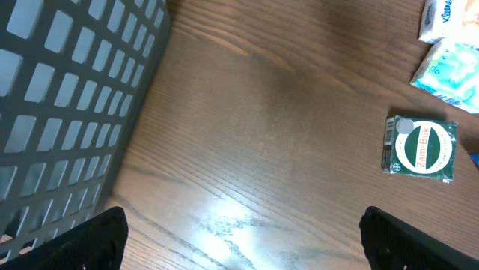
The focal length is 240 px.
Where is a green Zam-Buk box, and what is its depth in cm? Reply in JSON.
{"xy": [420, 139], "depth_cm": 25.6}
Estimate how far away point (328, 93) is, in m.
0.295
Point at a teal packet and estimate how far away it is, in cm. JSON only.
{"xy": [446, 76], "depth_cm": 25.2}
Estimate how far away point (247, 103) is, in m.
0.308
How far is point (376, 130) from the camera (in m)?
0.285
